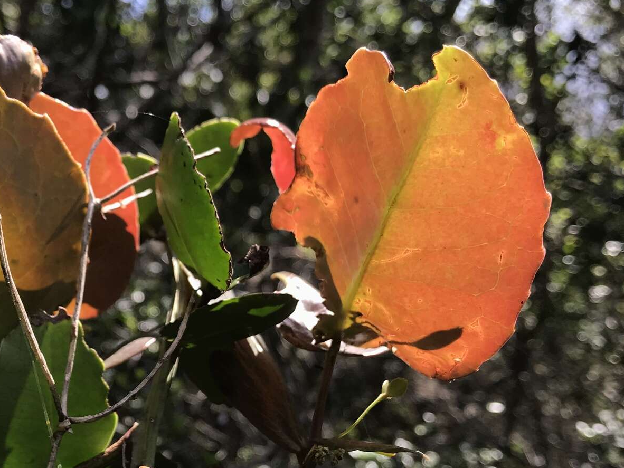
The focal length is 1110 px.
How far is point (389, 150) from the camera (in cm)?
21.8
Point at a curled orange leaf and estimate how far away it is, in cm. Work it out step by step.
Pixel: (103, 183)
Endpoints: (73, 107), (118, 297)
Size in the image = sqrt((118 - 73)**2 + (297 - 107)**2) = 195 px
True size ~ 4.6 cm
Distance from the camera = focal length * true size / size in the image = 1110 * 4.6 / 195 = 26.2 cm
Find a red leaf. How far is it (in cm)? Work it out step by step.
Pixel: (420, 209)
Endpoints: (375, 53), (465, 374)
Size in the image = sqrt((465 - 375)**2 + (374 - 53)**2) = 333 px
True size ~ 6.6 cm
Distance from the camera = focal length * true size / size in the image = 1110 * 6.6 / 333 = 22.0 cm
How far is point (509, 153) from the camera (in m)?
0.21
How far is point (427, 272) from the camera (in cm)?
22.5
